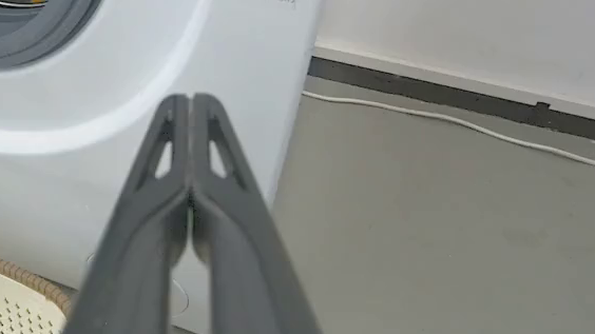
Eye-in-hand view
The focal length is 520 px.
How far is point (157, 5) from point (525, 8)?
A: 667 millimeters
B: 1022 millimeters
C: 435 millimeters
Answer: A: 667 millimeters
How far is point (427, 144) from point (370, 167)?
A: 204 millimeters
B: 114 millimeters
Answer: B: 114 millimeters
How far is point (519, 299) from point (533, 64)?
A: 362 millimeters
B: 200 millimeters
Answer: A: 362 millimeters
